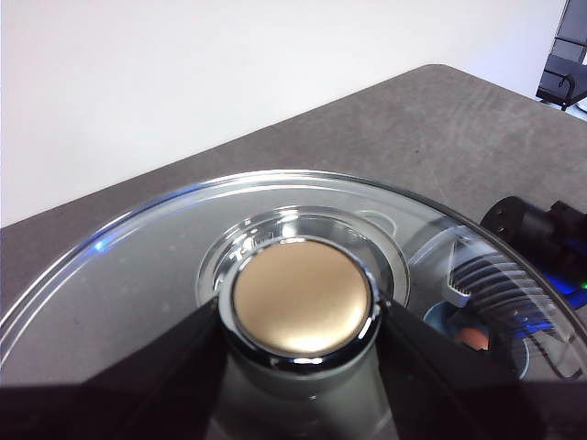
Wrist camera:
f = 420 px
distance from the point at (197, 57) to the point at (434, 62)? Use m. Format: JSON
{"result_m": 0.703}
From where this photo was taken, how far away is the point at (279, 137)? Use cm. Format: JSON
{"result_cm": 93.5}
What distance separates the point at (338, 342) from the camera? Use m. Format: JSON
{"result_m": 0.094}
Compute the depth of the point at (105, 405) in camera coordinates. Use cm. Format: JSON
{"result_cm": 6.2}
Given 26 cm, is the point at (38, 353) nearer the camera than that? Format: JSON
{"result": true}
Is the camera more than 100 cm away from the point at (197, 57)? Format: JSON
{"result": false}
